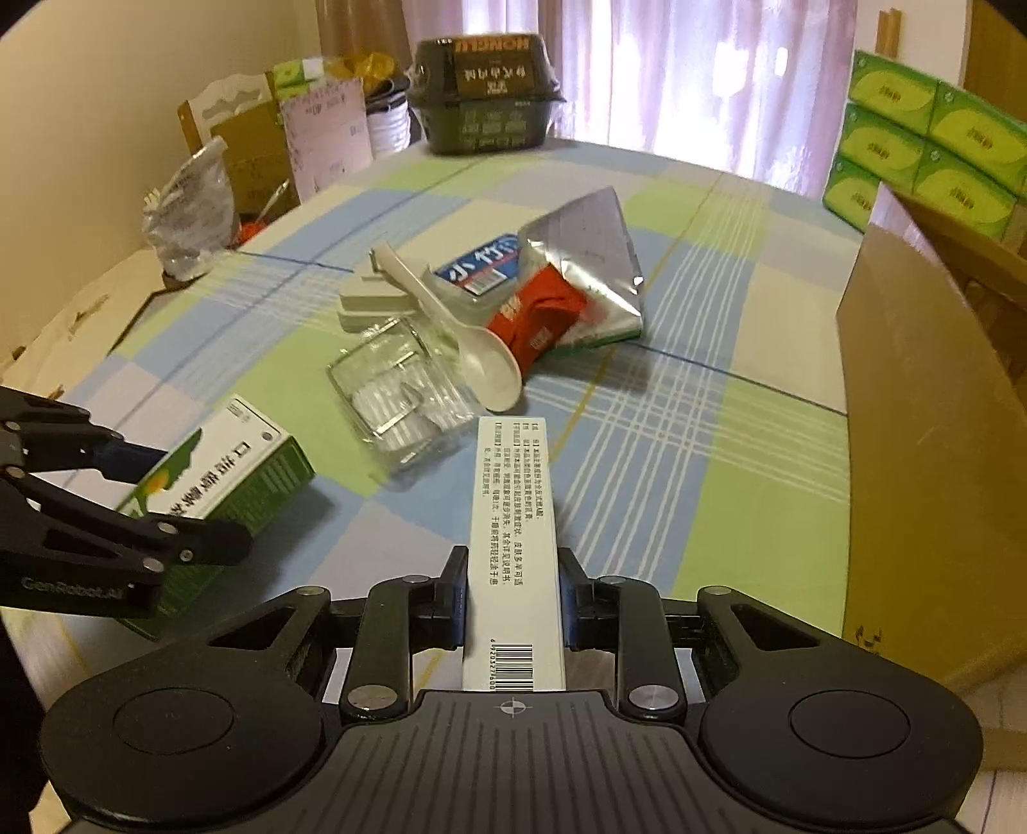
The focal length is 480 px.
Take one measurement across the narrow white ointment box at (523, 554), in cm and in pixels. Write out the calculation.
True span ≈ 2.3 cm
Edge pixels: (469, 554), (556, 554)
Apparent span = 556 - 469 = 87 px
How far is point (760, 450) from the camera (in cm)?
24.2
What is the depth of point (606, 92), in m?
1.179
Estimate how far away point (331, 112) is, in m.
1.002
